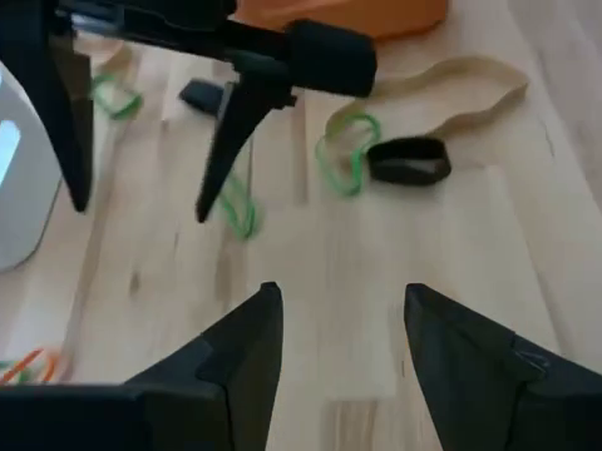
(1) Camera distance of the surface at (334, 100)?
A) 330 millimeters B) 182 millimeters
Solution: A
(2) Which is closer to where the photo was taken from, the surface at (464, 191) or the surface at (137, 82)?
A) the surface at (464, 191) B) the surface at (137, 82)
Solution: A
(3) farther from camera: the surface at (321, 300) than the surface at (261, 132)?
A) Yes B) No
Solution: B
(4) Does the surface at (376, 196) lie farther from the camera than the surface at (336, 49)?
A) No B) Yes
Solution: B
